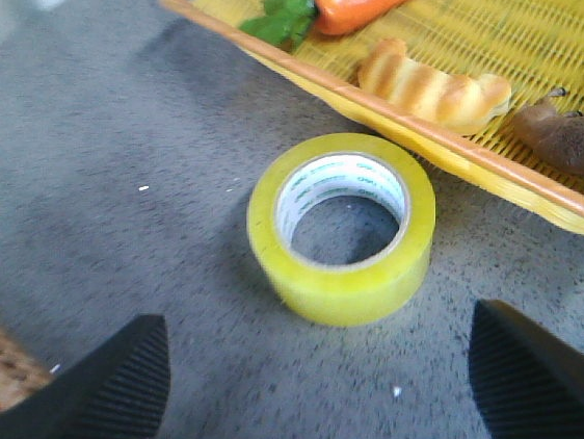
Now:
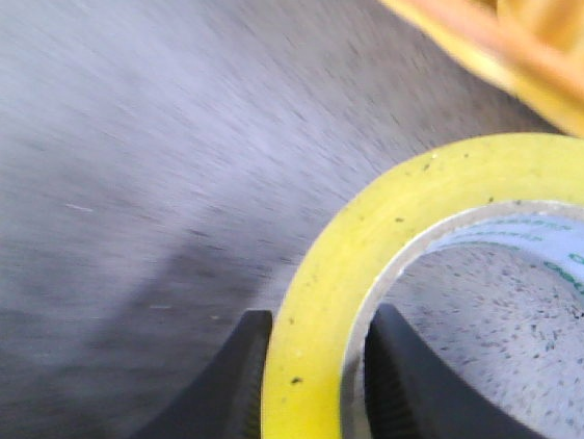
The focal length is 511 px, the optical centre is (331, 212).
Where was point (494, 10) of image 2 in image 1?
[355, 84]
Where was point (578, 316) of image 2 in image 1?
hidden
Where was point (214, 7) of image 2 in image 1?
[203, 97]
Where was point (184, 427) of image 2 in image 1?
on the gripper
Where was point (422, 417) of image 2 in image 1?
on the gripper
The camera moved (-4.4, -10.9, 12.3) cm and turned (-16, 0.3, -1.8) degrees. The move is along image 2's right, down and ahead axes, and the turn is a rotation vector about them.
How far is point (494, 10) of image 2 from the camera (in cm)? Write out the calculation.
In image 1: (355, 84)
Lens distortion: small
With the camera's turn undone = (355, 84) rotated by (16, -0.3, 1.8) degrees = (362, -83)
Shift in x = 362 - 494 = -132 px
Pixels from centre = 362 - 331 = 31 px
Depth = (focal length * move right - pixels from centre * move ahead) / shift = (511 * (-4.4) - 31 * 12.3) / (-132) = (-2248.4 - 381.3) / (-132) = -2629.7 / (-132) = 19.9 cm
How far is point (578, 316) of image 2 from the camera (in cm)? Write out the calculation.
In image 1: hidden, so can't triangulate
Estimated depth: about 20.1 cm
